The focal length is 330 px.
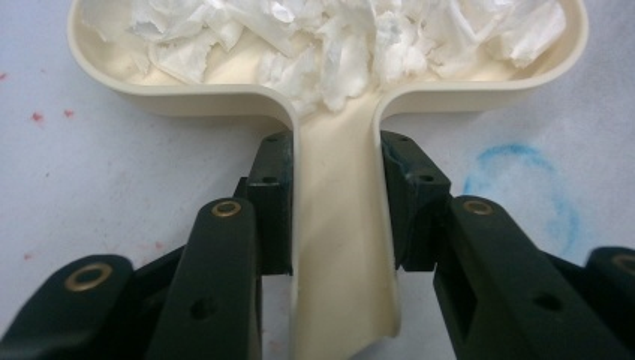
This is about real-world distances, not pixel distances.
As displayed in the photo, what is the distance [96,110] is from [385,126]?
0.115m

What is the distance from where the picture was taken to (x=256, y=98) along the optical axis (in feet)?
0.299

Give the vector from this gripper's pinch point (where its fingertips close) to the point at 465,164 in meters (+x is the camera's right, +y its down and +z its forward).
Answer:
(0.053, -0.002, 0.020)

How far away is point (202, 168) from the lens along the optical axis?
0.126m

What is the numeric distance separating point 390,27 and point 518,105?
70 millimetres

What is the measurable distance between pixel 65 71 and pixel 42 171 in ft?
0.138

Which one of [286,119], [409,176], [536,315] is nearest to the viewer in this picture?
[536,315]

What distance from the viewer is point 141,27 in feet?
0.339

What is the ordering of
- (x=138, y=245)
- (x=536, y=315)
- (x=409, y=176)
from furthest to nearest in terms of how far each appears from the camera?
(x=138, y=245) > (x=409, y=176) > (x=536, y=315)

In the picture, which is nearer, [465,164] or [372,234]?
[372,234]

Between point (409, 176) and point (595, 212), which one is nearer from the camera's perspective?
point (409, 176)

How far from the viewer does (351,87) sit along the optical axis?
103 mm

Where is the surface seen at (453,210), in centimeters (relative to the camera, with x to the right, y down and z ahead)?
(2.9, 0.7, 7.0)

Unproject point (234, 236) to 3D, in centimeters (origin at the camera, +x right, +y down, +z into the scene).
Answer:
(-1.6, 1.1, 6.3)

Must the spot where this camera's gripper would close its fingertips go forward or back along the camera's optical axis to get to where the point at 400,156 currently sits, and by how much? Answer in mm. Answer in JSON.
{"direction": "back", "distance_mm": 24}

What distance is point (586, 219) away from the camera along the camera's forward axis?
125 mm

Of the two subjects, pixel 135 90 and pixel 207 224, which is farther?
pixel 135 90

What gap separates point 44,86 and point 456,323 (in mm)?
167

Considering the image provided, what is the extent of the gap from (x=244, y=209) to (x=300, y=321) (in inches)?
1.55

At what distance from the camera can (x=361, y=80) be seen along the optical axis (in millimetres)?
104

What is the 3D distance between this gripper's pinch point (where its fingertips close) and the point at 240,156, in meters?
0.040

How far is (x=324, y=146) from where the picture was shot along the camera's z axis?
0.330 ft

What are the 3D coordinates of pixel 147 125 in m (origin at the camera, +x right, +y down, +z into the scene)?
(-0.068, -0.022, 0.129)

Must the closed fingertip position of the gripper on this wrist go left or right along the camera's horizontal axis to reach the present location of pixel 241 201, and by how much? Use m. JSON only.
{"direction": "left", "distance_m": 0.022}

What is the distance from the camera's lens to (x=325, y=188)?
0.098 metres

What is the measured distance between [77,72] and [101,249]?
73 millimetres

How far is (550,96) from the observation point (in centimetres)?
13.4
